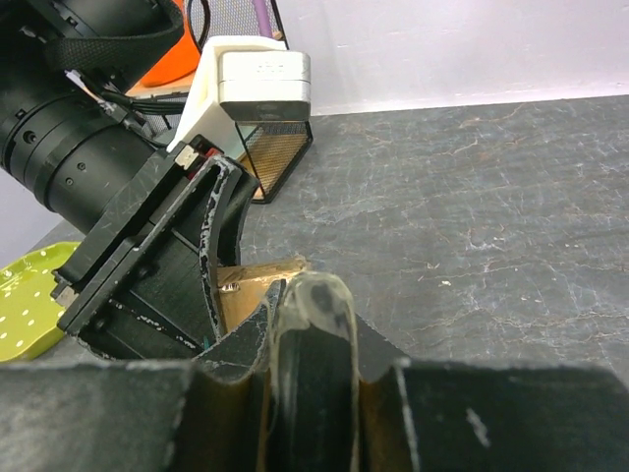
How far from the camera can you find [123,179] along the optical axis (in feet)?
0.581

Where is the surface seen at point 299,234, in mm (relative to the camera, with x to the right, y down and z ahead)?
(-16, -3, 456)

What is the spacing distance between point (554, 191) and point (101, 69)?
1.395 ft

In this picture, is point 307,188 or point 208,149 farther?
point 307,188

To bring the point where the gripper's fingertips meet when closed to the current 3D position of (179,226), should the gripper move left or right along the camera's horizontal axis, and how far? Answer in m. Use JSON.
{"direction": "left", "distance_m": 0.057}

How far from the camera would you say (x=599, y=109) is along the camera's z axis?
0.494 meters

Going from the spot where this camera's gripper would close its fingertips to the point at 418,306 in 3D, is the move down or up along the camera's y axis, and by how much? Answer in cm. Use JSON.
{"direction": "down", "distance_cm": 4.1}

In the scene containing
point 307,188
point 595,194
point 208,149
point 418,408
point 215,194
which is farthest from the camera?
point 307,188

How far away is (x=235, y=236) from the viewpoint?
214mm

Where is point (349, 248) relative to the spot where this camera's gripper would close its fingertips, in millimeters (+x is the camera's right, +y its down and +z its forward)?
(42, -8, 270)

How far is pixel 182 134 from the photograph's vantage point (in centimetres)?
16.8

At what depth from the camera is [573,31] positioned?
0.503 metres

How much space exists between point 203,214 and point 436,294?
0.812 feet

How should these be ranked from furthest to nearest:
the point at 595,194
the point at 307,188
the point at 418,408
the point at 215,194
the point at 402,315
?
the point at 307,188 > the point at 595,194 > the point at 402,315 > the point at 215,194 > the point at 418,408

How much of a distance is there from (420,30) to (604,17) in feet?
0.745

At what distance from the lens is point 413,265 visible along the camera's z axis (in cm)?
38.0

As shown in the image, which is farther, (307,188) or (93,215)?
(307,188)

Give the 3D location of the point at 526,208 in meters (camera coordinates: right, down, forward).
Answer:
(0.223, -0.029, 0.398)

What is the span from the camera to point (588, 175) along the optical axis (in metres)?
0.412

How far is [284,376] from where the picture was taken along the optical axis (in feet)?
0.210

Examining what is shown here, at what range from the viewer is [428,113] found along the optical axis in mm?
590

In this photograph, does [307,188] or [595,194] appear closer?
[595,194]

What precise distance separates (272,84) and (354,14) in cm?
49.1

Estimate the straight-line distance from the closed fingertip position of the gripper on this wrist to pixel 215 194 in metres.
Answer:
0.055

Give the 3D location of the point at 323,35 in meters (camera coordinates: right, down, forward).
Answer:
(0.018, -0.321, 0.610)

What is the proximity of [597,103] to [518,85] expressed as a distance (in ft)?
0.348

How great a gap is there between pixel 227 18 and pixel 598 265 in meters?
0.522
